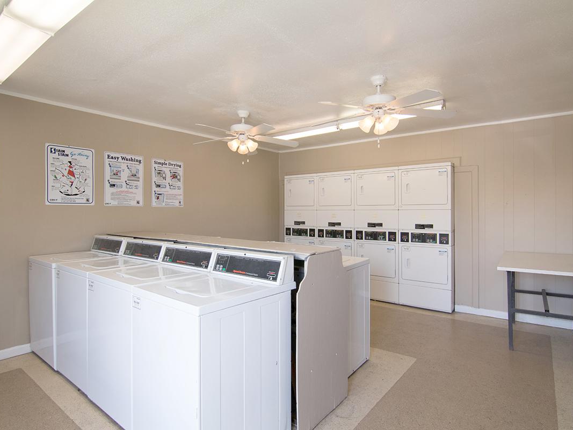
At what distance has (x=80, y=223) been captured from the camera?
3.64m

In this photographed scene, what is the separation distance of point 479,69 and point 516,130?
76.5 inches

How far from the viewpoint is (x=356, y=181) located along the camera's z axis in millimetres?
5059

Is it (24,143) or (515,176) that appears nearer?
(24,143)

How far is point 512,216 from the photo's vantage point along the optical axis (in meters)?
4.11

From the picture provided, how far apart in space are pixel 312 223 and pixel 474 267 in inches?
98.0

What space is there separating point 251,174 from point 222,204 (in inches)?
33.0

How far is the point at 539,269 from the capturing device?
9.55 feet

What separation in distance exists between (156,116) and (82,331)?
2.59 m

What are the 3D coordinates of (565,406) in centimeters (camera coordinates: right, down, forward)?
(200, 137, 230)

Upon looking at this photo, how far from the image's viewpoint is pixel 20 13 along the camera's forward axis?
173cm

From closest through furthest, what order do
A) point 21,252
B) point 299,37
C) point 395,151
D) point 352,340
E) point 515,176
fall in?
1. point 299,37
2. point 352,340
3. point 21,252
4. point 515,176
5. point 395,151

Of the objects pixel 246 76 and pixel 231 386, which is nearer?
pixel 231 386

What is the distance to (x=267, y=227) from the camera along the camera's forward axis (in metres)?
6.03

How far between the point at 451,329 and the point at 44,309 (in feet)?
13.8

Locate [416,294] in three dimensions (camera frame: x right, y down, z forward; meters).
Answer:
(1.83, 1.11, 4.54)

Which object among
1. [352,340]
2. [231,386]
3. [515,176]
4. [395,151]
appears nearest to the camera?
[231,386]

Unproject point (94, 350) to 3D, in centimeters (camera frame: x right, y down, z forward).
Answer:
(-132, 93, 227)

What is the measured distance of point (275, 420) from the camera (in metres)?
1.90

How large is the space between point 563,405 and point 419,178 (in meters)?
2.87

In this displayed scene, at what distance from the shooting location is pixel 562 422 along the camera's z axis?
6.98 ft

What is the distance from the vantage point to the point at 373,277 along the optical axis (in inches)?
195

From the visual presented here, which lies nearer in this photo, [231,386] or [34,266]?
[231,386]
